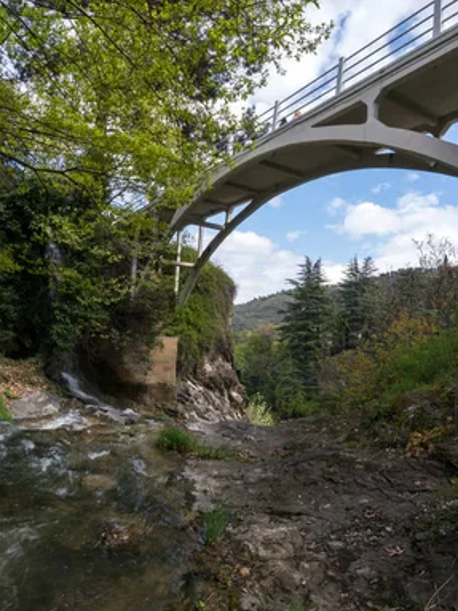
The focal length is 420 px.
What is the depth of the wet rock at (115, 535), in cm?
345.1
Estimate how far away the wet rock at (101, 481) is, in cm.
478.5
